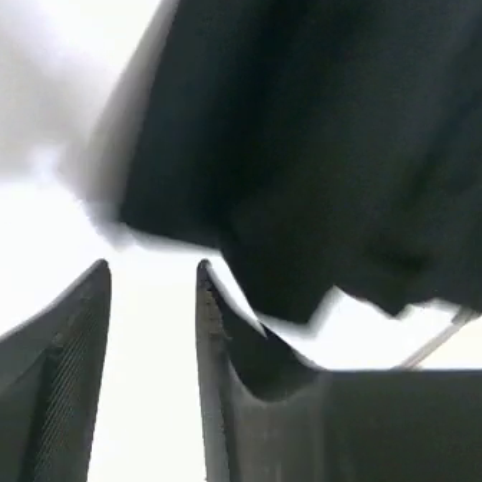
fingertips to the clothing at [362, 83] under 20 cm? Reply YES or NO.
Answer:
YES
